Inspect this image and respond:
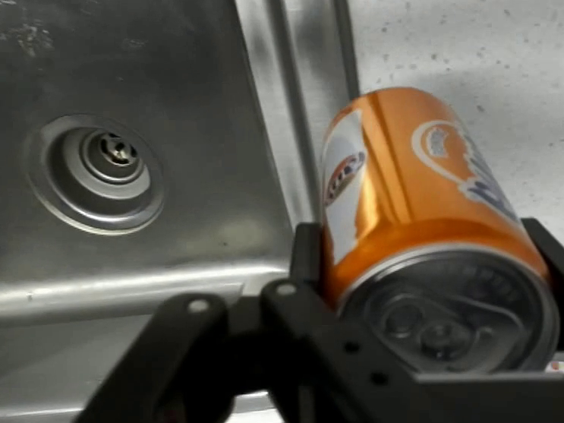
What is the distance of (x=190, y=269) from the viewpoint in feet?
1.681

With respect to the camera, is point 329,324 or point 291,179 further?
point 291,179

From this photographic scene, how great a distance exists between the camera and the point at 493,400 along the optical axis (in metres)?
0.088

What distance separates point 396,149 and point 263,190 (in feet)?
0.998

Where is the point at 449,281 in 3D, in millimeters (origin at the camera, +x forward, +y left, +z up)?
(130, -40, -17)

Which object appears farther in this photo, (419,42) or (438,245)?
(419,42)

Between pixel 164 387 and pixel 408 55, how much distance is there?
0.209 m

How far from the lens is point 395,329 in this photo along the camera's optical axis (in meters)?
0.137

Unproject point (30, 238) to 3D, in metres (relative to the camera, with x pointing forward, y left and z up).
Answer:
(0.512, 0.224, -0.024)

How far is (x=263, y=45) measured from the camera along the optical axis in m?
0.261

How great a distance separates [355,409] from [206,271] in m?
0.438

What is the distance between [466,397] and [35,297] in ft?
1.709

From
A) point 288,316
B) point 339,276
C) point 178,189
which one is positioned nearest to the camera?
point 288,316

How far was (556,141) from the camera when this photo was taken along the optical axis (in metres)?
0.277

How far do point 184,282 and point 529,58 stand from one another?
1.172 ft

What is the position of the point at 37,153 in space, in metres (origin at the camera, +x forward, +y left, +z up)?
(0.468, 0.201, 0.049)

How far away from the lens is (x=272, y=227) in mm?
478

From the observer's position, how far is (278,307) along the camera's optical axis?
11.5cm

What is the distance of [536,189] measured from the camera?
11.58 inches

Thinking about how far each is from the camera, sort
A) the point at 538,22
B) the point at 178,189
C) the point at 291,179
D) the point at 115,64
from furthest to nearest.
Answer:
the point at 178,189 → the point at 115,64 → the point at 291,179 → the point at 538,22

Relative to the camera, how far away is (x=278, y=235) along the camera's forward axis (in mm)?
482

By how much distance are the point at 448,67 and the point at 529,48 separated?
38 mm

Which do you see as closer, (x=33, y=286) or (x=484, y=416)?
(x=484, y=416)
